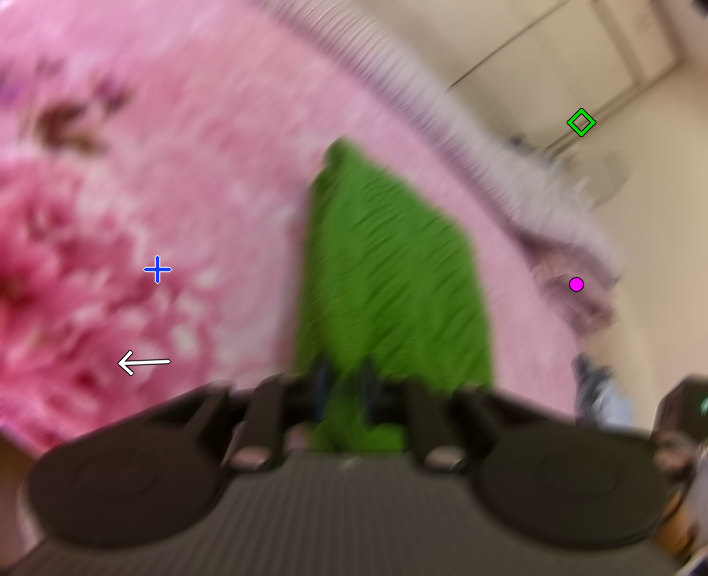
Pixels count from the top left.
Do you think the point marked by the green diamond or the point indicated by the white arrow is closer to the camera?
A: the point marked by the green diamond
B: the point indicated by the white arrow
B

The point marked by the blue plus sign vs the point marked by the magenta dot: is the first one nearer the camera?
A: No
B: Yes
B

